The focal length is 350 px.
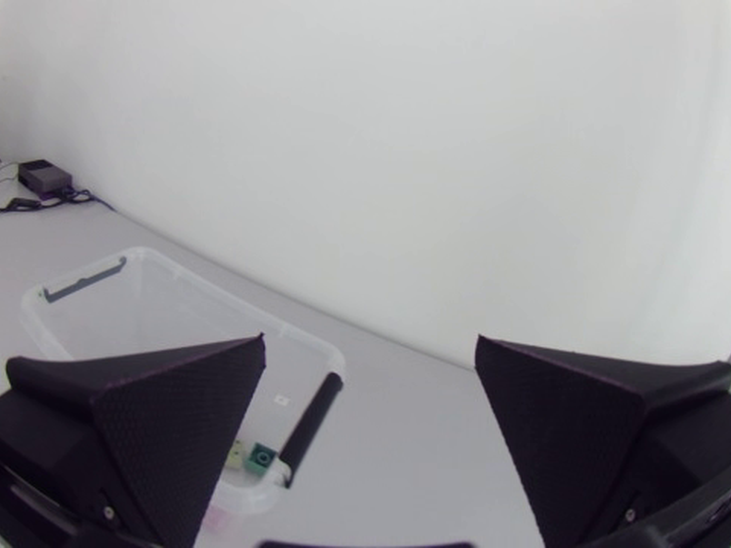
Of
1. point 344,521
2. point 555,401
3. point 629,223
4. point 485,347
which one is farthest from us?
point 629,223

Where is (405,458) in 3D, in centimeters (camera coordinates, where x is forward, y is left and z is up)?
(43.5, -5.5, -26.0)

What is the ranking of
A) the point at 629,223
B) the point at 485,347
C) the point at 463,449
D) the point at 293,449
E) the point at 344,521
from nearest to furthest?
the point at 485,347 → the point at 293,449 → the point at 344,521 → the point at 463,449 → the point at 629,223

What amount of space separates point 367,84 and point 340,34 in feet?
0.381

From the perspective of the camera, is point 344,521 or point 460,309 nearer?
point 344,521

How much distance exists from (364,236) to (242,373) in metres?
0.569

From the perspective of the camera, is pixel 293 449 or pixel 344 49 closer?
pixel 293 449

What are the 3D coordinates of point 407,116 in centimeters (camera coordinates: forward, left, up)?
(55.4, -7.2, 27.3)

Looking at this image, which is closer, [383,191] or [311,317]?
[383,191]

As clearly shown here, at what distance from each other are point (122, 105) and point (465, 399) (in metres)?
1.049

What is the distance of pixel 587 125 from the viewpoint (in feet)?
1.597

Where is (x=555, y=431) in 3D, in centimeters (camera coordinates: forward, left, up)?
(6.1, -4.0, -3.4)

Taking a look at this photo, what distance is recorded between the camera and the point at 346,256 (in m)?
0.667

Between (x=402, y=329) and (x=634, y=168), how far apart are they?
571 millimetres

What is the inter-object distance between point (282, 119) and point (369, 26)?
0.240 meters

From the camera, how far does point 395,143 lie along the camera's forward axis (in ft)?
1.889

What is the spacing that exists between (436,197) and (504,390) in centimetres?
54.4

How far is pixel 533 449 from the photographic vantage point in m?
0.068

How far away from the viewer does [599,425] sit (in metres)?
0.048

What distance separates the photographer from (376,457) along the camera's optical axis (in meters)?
0.424

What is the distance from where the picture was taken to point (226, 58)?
0.572 metres

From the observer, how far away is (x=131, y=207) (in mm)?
744

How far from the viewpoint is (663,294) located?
1.806ft
